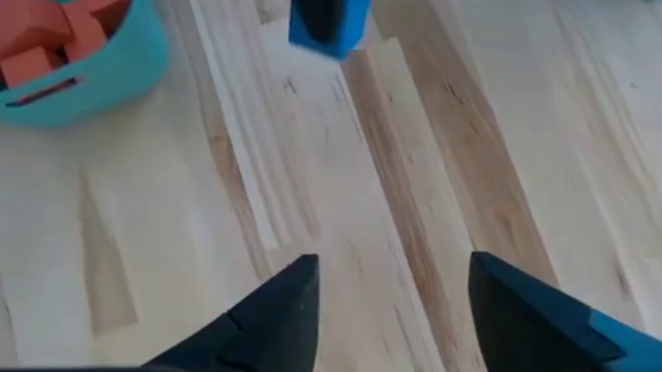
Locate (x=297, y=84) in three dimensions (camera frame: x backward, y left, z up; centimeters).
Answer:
(-32.5, 2.3, 7.1)

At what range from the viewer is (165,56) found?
32.5cm

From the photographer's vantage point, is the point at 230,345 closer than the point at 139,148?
Yes

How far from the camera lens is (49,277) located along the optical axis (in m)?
0.320

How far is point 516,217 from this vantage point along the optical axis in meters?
0.300

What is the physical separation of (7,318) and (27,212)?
0.237 ft

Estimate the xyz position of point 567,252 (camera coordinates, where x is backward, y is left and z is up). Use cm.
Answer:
(-29.5, -15.6, -4.4)

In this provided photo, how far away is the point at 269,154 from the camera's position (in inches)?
12.59

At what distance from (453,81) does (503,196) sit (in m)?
0.086

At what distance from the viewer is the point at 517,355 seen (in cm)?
7.8

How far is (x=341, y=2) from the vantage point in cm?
20.4

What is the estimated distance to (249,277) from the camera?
0.309m

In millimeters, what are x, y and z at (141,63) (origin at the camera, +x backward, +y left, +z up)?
(-295, 118, 77)

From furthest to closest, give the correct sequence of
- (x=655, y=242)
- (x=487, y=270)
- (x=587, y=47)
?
(x=587, y=47), (x=655, y=242), (x=487, y=270)

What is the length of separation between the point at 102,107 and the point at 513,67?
11.18 inches

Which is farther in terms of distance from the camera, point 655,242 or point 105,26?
point 105,26

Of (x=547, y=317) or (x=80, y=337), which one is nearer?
(x=547, y=317)

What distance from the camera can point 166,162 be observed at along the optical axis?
0.325 metres

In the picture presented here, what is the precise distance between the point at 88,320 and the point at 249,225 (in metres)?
0.124

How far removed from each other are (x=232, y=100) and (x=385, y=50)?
113 mm

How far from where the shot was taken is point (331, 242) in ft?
1.011

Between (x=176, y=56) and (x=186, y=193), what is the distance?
3.93 inches

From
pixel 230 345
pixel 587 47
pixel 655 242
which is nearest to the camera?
pixel 230 345
